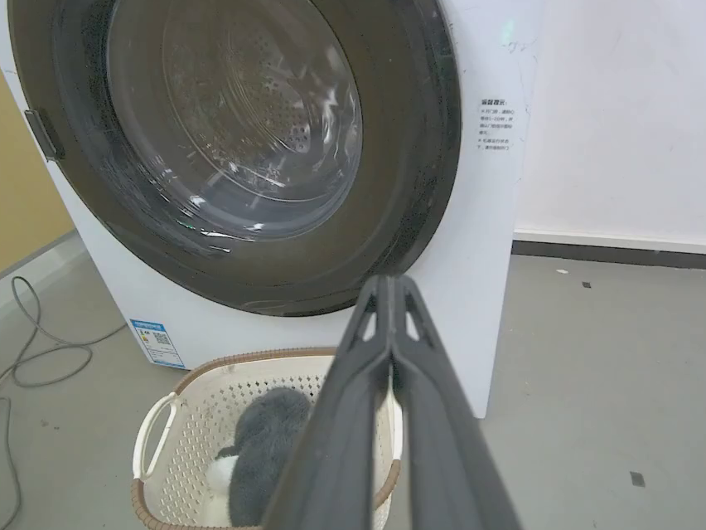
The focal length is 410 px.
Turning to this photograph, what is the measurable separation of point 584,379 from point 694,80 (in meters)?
0.598

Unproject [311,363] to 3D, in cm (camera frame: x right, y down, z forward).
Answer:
(-6.0, 14.5, 60.6)

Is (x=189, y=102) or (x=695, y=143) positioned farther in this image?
(x=695, y=143)

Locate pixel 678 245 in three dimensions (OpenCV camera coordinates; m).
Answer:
(0.740, -0.046, 0.859)

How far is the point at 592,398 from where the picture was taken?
65.0cm

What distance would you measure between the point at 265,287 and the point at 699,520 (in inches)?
25.39

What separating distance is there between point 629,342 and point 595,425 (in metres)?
0.223

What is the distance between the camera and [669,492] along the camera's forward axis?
1.682ft

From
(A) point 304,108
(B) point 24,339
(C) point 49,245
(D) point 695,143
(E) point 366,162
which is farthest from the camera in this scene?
(C) point 49,245

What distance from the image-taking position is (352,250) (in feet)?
1.511

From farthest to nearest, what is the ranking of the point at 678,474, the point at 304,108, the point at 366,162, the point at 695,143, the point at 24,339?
the point at 24,339
the point at 695,143
the point at 678,474
the point at 304,108
the point at 366,162

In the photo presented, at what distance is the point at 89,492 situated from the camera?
0.621m

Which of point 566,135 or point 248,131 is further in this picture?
point 566,135

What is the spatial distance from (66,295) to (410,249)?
103.1 cm

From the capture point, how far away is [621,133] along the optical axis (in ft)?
2.558

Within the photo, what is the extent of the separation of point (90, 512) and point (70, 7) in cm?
64.5

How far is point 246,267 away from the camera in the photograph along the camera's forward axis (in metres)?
0.530

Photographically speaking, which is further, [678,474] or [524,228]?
[524,228]

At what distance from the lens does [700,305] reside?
0.793 m

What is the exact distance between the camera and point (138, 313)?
701mm

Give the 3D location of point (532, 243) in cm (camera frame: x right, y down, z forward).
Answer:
(44.2, -5.4, 97.0)

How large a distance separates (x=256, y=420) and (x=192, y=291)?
7.78 inches

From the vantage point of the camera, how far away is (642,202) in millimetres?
839
